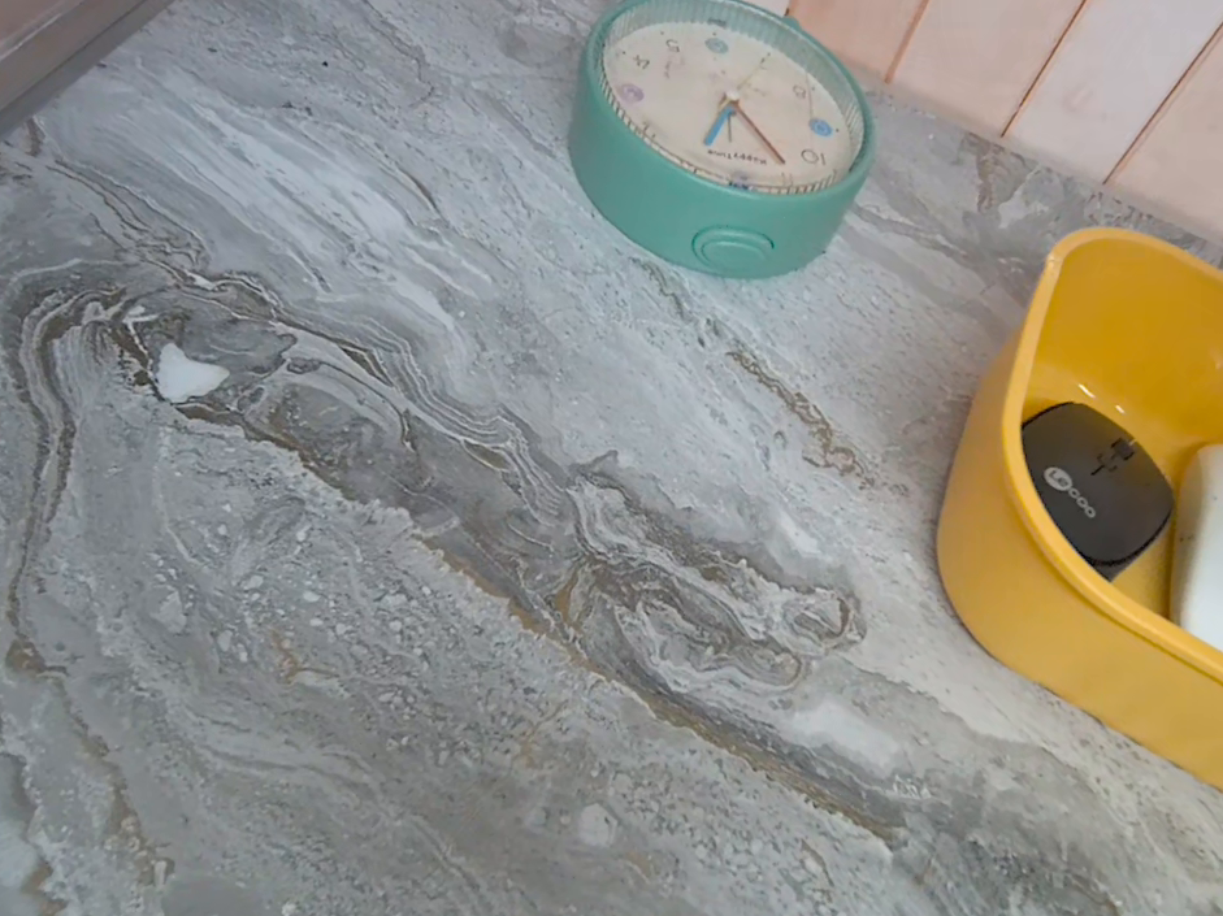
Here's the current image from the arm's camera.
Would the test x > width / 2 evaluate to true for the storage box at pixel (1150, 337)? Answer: yes
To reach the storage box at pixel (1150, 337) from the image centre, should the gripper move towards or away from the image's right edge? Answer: towards
